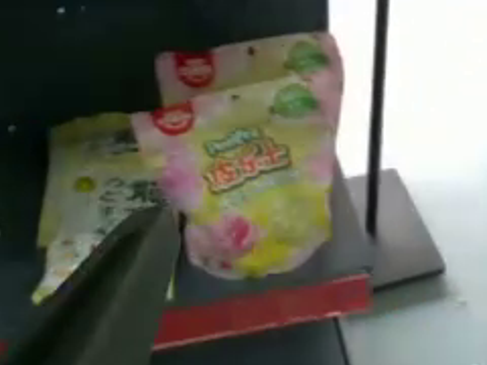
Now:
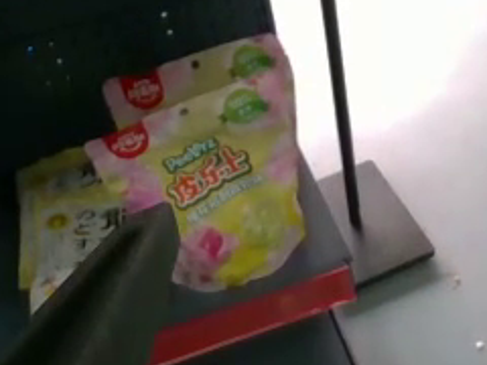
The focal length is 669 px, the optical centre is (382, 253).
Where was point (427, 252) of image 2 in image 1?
[437, 268]
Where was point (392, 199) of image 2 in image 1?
[410, 211]
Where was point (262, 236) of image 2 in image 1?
[289, 231]
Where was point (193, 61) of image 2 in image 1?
[249, 48]
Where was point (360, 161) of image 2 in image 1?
[384, 168]
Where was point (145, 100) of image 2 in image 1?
[196, 79]
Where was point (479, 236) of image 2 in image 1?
out of view
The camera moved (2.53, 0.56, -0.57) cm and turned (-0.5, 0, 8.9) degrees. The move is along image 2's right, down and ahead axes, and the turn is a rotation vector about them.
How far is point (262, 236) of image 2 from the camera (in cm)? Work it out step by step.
Same point in image 1: (289, 231)
Lens distortion: small
With the camera's turn undone = (289, 231) rotated by (0.5, 0, -8.9) degrees = (286, 240)
Parallax in x = 286 - 262 = 24 px
Pixels from centre = 286 - 382 = -96 px
Depth = (focal length * move right - pixels from centre * move ahead) / parallax = (669 * 2.53 - (-96) * (-0.57)) / 24 = (1692.57 - 54.72) / 24 = 1637.85 / 24 = 68.2 cm
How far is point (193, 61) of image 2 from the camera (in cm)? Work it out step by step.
Same point in image 1: (249, 48)
Lens distortion: small
With the camera's turn undone = (249, 48) rotated by (0.5, 0, -8.9) degrees = (218, 65)
Parallax in x = 218 - 193 = 25 px
Pixels from centre = 218 - 382 = -164 px
Depth = (focal length * move right - pixels from centre * move ahead) / parallax = (669 * 2.53 - (-164) * (-0.57)) / 25 = (1692.57 - 93.48) / 25 = 1599.09 / 25 = 64.0 cm
